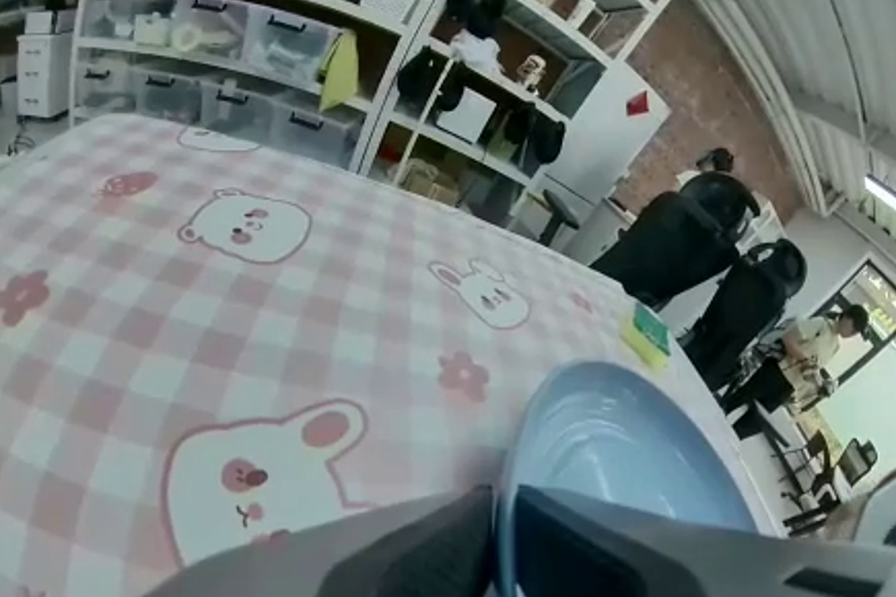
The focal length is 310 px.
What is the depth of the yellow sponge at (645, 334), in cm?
36.2
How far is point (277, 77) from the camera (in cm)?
102.4
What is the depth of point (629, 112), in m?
1.55
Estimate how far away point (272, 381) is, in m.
0.12
